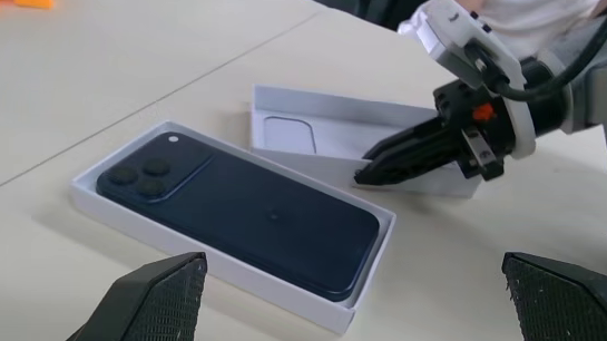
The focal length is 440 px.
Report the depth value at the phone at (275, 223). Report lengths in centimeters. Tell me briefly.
The distance from the camera to the phone at (275, 223) is 24.8 cm.
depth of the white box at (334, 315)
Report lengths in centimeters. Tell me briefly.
The camera sees the white box at (334, 315) at a depth of 21.9 cm.
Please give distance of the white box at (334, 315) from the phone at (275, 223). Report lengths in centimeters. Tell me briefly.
Between the white box at (334, 315) and the phone at (275, 223), the distance is 6.3 cm.
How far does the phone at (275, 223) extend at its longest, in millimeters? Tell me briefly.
The span of the phone at (275, 223) along its longest direction is 154 mm.
